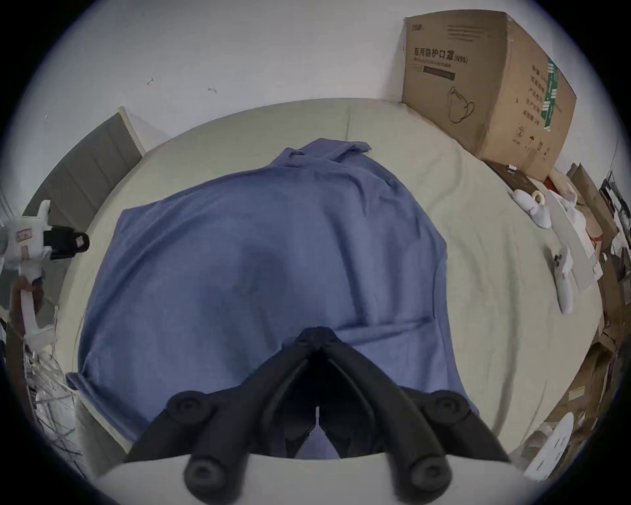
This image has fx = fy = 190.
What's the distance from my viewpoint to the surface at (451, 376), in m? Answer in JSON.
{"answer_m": 0.121}
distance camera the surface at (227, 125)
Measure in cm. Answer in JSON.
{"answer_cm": 56.3}
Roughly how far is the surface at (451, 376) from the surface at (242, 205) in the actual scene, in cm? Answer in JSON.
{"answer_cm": 33.9}
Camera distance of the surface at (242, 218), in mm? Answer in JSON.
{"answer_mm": 250}
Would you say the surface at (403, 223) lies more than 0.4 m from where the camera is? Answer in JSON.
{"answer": false}
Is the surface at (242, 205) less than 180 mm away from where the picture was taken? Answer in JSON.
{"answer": false}
